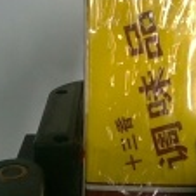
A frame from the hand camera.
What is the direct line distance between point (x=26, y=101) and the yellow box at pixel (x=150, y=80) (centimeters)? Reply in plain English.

The straight-line distance between point (x=26, y=101) and the yellow box at pixel (x=150, y=80) is 17.9 cm.

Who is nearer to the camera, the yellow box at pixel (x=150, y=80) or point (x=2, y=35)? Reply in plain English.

Of the yellow box at pixel (x=150, y=80) and point (x=2, y=35), the shallower in depth is the yellow box at pixel (x=150, y=80).

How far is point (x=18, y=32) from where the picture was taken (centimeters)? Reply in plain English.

The depth of point (x=18, y=32) is 24.4 cm.

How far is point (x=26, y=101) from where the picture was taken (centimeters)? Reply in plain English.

The camera is separated from point (x=26, y=101) by 25.2 cm.

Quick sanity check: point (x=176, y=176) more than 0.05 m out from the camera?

Yes.

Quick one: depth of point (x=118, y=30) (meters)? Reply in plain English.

Relative to the camera, point (x=118, y=30) sits at a depth of 0.082 m.

